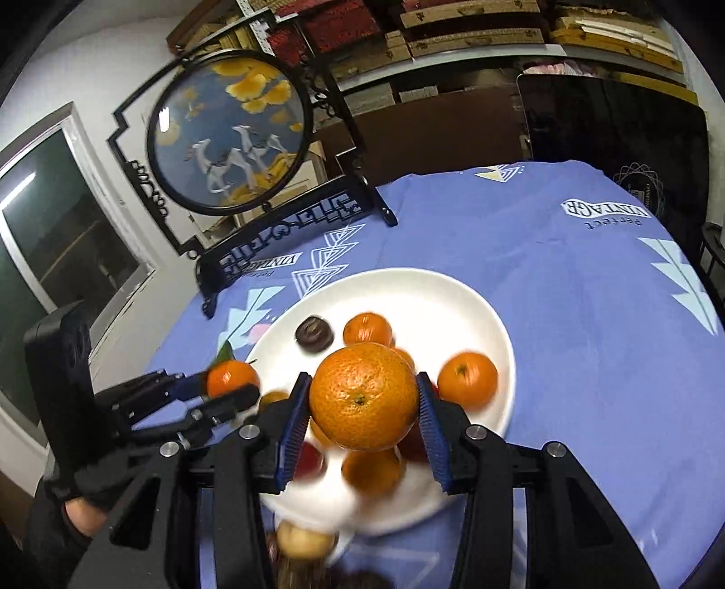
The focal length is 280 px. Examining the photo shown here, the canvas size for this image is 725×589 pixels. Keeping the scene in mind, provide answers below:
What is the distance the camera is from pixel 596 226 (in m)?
0.261

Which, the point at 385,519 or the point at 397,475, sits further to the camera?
the point at 397,475

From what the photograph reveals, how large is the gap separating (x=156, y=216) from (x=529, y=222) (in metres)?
0.627

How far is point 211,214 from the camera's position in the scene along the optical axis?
1.422 ft

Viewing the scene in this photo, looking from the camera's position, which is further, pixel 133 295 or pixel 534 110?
pixel 133 295

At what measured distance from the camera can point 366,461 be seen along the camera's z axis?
15.9cm

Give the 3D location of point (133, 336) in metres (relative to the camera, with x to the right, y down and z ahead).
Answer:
(-1.108, 0.134, 0.997)

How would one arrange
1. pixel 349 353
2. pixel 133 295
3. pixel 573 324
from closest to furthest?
pixel 349 353 → pixel 573 324 → pixel 133 295

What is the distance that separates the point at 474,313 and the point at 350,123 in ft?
1.247

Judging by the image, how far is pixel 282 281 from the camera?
451 mm

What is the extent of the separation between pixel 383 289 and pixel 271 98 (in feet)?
1.206

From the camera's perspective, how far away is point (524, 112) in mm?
674

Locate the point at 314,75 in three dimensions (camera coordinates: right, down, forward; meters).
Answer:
(-0.083, -0.385, 0.336)

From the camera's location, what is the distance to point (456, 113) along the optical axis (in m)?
0.835

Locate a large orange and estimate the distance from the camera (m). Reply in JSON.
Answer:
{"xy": [365, 397], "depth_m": 0.097}

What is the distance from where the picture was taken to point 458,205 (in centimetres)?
42.3

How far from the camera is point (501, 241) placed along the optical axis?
321 millimetres

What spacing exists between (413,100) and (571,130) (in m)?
0.614
